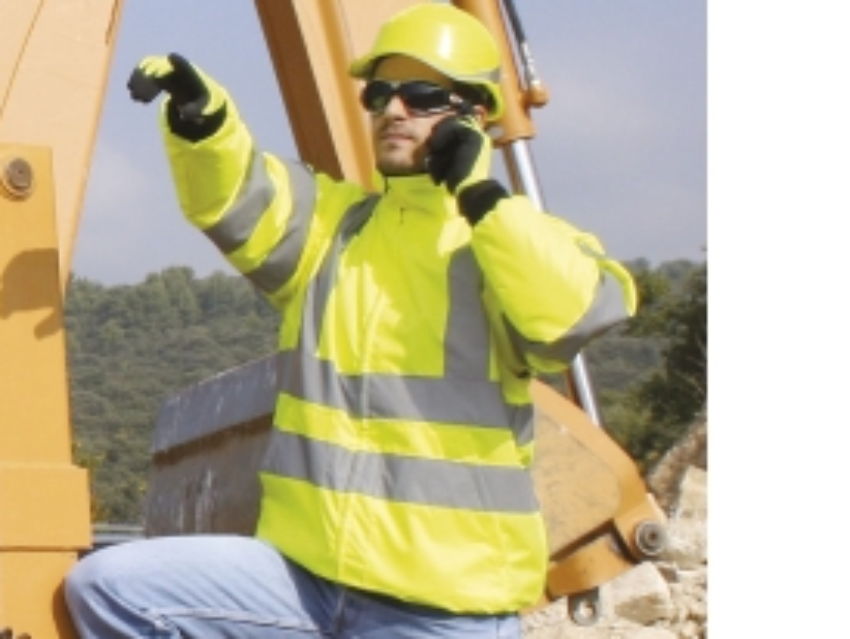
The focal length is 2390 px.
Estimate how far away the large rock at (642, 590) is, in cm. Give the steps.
Edges: (600, 594), (672, 594)
True size ≈ 30.6 cm
Size in the image = 672 - 600 = 72 px
Depth = focal length · true size / size in the image = 2390 · 30.6 / 72 = 1015.8 cm
